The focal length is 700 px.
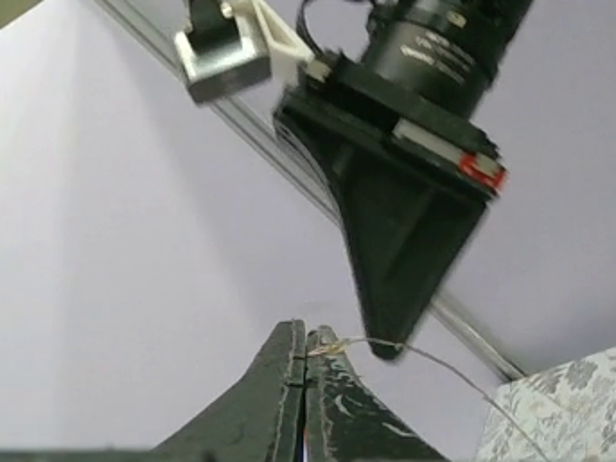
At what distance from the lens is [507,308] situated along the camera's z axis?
3.660ft

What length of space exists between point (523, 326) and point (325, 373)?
1078 millimetres

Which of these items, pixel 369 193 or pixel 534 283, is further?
pixel 534 283

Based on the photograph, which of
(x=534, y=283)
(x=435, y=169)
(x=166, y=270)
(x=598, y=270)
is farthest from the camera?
(x=534, y=283)

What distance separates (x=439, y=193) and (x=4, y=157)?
71.7 centimetres

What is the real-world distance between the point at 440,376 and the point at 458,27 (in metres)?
0.889

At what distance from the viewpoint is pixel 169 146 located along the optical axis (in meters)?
1.014

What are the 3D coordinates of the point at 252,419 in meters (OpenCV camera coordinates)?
(-0.007, 0.025, 0.091)

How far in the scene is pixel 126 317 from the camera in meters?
0.865

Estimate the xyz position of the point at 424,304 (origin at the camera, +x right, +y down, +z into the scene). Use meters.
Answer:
(0.051, 0.032, 0.306)

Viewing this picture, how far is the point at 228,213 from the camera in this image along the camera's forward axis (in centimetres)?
102.0

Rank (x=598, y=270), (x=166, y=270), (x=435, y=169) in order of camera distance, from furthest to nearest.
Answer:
1. (x=598, y=270)
2. (x=166, y=270)
3. (x=435, y=169)

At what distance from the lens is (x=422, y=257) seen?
0.304 m

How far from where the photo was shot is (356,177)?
0.998 ft

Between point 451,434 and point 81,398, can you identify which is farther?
point 451,434

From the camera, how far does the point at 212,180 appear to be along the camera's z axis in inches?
40.47

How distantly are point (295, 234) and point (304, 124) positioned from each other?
771mm

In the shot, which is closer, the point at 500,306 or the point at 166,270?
the point at 166,270

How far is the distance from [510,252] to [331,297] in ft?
0.908

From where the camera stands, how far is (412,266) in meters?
0.305

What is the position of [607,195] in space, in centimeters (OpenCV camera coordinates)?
(39.3, -4.7, 91.3)

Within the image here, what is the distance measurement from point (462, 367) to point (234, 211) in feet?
1.512

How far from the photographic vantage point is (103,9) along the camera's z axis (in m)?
1.056
